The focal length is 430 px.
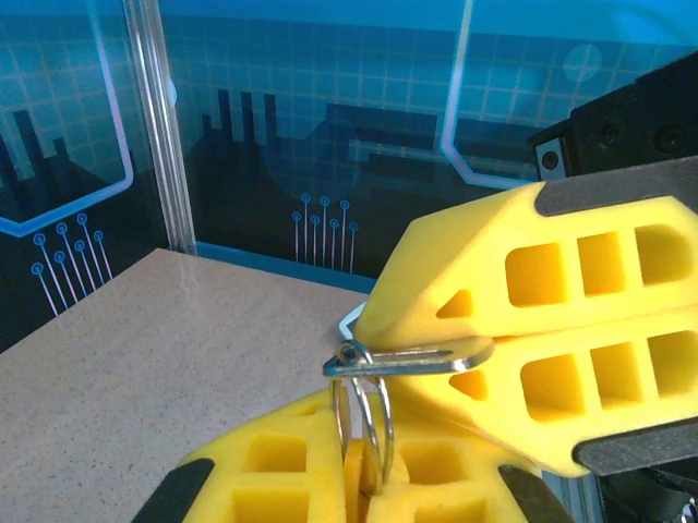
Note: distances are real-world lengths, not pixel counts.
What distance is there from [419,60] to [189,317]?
0.508 metres

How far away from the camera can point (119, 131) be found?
691 millimetres

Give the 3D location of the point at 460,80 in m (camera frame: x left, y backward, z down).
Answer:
(-0.154, -0.583, -0.250)

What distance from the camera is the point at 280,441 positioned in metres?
0.071

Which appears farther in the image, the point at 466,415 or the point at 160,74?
the point at 160,74

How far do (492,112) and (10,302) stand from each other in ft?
2.352

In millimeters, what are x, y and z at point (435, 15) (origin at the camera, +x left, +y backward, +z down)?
(-114, -555, -323)

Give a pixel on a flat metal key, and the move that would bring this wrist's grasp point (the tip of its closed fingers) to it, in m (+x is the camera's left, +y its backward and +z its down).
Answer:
(431, 357), offset (-0.011, 0.030, -0.020)

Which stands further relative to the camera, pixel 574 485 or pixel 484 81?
pixel 484 81

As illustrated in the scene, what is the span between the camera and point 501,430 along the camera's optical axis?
0.217ft

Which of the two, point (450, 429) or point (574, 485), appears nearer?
point (450, 429)

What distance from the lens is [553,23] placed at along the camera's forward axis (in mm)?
520

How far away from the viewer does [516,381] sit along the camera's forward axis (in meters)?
0.066

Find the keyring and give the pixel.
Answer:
(376, 418)

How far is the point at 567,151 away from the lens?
12.7cm

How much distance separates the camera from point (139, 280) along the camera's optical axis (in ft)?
2.416

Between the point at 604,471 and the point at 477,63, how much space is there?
1.960 feet

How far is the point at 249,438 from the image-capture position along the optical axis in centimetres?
7.0

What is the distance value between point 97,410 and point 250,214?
1.385 ft
